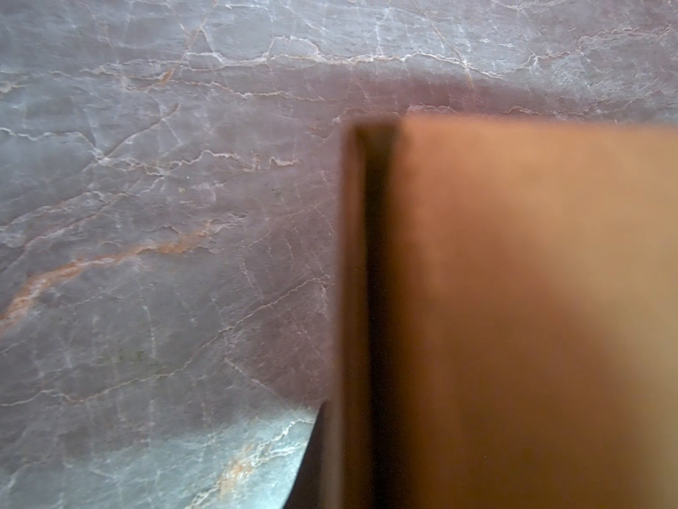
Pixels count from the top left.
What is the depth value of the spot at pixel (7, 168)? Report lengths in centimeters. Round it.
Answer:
Roughly 13 centimeters.
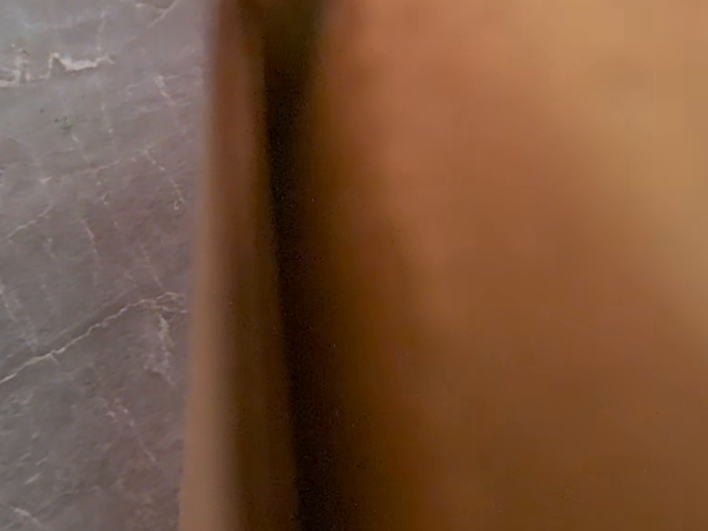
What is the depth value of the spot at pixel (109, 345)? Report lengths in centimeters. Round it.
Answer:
Roughly 14 centimeters.
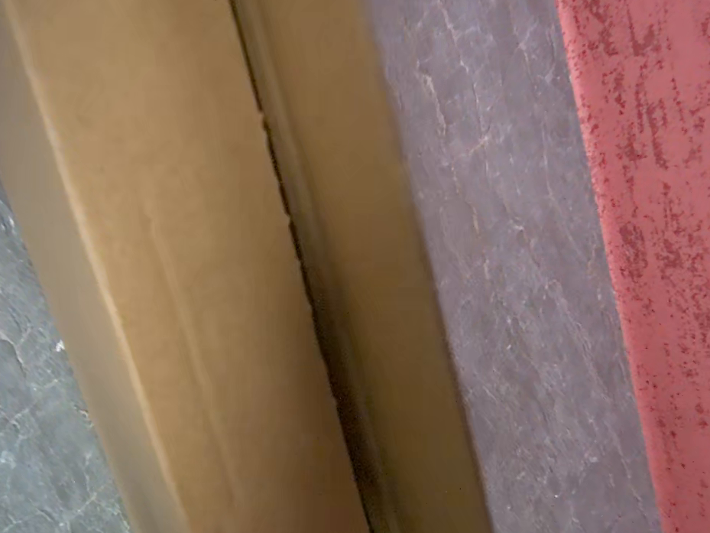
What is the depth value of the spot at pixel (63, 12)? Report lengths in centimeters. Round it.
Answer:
Roughly 8 centimeters.
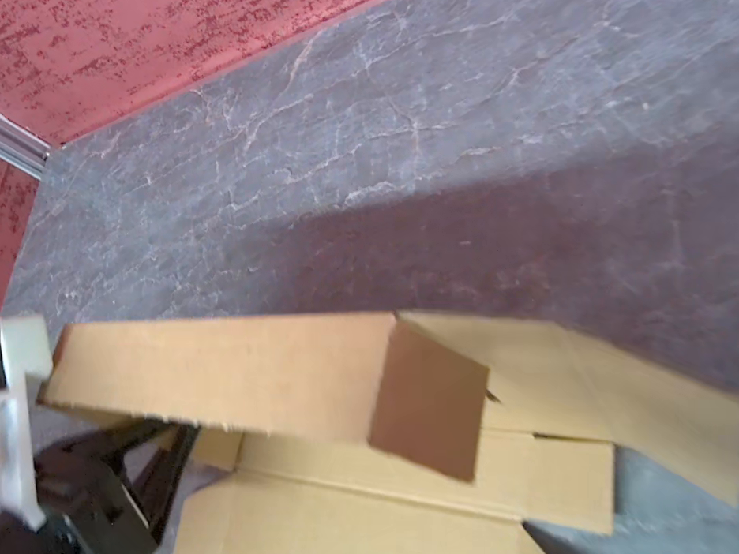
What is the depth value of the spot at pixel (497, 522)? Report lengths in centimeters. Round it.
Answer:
Roughly 26 centimeters.
